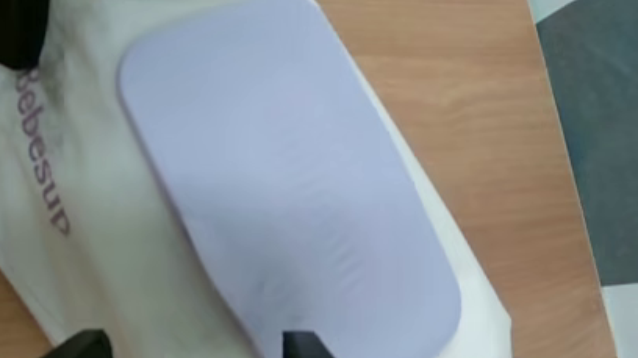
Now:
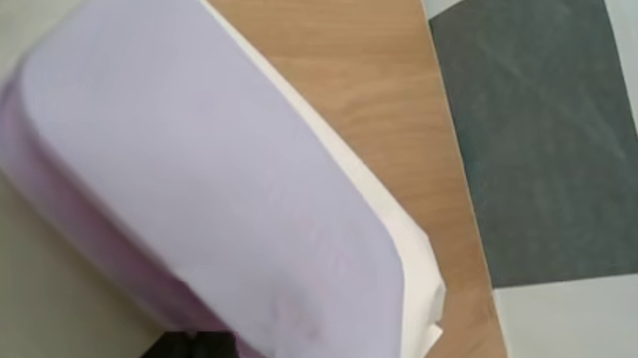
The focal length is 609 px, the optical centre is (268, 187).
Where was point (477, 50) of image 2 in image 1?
[586, 51]
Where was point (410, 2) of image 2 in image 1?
[517, 7]
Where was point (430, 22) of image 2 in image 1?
[538, 25]
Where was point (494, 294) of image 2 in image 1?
[603, 292]
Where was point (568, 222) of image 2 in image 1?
out of view
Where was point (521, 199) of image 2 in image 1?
[631, 196]
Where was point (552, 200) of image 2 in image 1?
out of view
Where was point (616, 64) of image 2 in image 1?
out of view
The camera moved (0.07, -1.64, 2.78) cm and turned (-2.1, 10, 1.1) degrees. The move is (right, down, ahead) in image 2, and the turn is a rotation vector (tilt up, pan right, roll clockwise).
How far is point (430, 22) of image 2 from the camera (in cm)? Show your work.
Match in image 1: (538, 25)
Lens distortion: small
Without the rotation = (538, 25) rotated by (2.1, -10, -1.1) degrees = (418, 7)
Parallax in y = 7 − 22 = -15 px
Pixels from centre = 7 − 187 = -180 px
Depth = (focal length × move down − pixels from centre × move ahead) / parallax = (609 × (-1.64) − (-180) × 2.78) / (-15) = (-998.76 − (-500.4)) / (-15) = -498.36 / (-15) = 33.2 cm
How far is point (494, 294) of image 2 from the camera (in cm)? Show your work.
Match in image 1: (603, 292)
Lens distortion: small
Without the rotation = (603, 292) rotated by (2.1, -10, -1.1) degrees = (476, 257)
Parallax in y = 257 − 294 = -37 px
Pixels from centre = 257 − 187 = 70 px
Depth = (focal length × move down − pixels from centre × move ahead) / parallax = (609 × (-1.64) − 70 × 2.78) / (-37) = (-998.76 − 194.6) / (-37) = -1193.36 / (-37) = 32.3 cm
